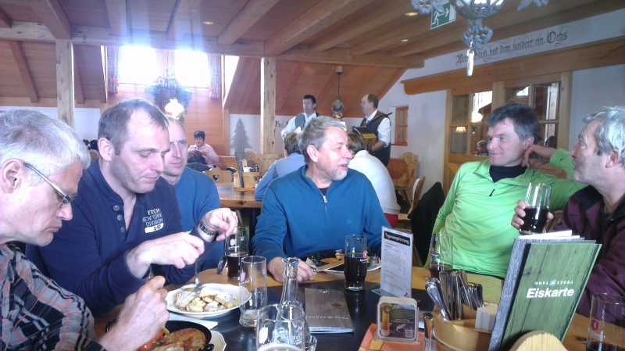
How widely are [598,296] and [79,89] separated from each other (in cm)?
1084

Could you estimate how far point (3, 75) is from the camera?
890cm

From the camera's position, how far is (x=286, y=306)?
987 millimetres

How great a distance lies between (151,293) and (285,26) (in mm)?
5745

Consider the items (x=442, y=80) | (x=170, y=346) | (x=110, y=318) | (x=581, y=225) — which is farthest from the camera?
(x=442, y=80)

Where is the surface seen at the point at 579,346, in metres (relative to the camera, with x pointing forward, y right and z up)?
(1.14, 0.71, -0.46)

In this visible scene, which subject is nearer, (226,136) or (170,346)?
(170,346)

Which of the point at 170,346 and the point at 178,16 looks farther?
the point at 178,16

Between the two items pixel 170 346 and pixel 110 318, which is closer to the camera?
pixel 170 346

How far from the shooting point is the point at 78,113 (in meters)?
10.5

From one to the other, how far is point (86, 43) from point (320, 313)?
684cm

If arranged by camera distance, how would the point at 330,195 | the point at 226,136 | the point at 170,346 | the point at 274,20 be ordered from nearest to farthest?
the point at 170,346 → the point at 330,195 → the point at 274,20 → the point at 226,136

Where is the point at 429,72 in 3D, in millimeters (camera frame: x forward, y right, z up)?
(8250, 2269, 2003)

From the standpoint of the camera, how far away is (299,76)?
9.66 m

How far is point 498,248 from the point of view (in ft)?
7.63

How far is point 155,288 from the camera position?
1.10 meters

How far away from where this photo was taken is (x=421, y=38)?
7004 mm

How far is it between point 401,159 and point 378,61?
7.22 feet

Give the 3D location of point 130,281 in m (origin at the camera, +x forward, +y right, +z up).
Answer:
(1.34, -0.58, -0.33)

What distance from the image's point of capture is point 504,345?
80 centimetres

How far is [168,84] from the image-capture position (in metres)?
9.78

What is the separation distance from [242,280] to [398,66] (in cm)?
762

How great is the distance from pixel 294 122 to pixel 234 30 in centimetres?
202
